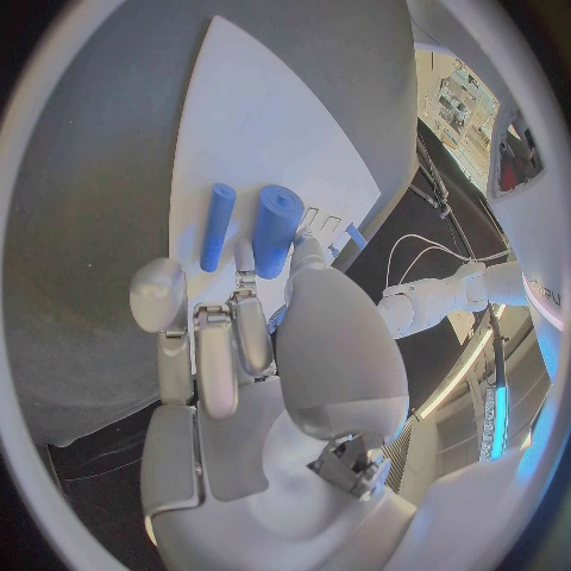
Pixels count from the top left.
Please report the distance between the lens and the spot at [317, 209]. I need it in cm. Looks like 14.9 centimetres.
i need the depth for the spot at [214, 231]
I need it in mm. Approximately 89 millimetres.
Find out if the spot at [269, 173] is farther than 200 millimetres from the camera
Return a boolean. False
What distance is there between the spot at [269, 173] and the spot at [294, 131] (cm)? ~2.9 centimetres
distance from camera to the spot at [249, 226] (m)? The spot at [249, 226] sits about 0.124 metres away.
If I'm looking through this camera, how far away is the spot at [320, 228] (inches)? About 6.8 inches from the camera.
